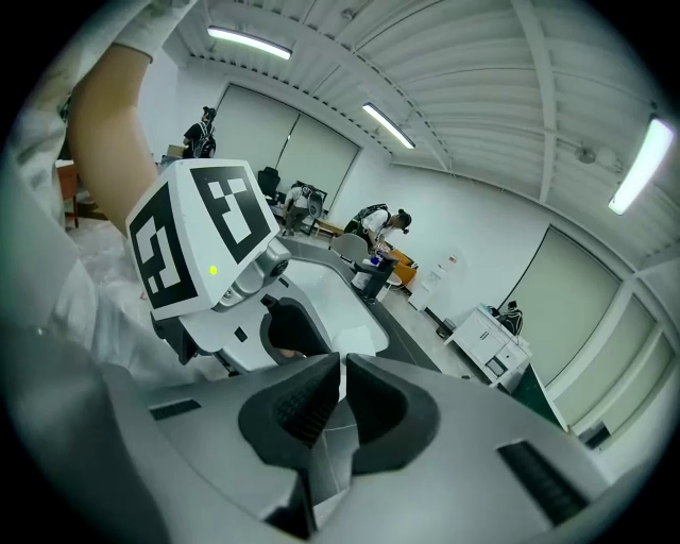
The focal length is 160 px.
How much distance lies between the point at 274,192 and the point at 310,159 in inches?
47.50

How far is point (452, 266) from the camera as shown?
2562mm

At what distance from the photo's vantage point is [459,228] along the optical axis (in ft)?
8.800

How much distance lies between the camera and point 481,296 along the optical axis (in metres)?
2.297

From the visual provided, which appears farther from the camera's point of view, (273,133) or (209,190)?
(273,133)

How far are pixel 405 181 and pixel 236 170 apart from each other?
4555 mm

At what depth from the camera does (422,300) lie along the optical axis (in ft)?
9.508

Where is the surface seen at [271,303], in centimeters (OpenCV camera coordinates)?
(-6.5, 2.7, 13.8)

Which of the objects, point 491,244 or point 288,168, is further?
point 288,168

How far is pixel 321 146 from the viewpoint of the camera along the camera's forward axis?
3263mm

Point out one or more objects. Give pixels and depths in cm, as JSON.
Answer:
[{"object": "nearby marker cube", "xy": [197, 239], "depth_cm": 5.6}]

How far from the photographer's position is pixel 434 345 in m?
2.102

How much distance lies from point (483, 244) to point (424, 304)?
1.578 meters

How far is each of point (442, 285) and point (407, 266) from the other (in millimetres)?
859

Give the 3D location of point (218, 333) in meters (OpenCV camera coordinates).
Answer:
(-0.074, 0.035, 0.079)

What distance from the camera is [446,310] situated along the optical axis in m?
2.730

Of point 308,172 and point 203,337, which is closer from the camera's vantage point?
point 203,337

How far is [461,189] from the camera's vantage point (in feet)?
8.659
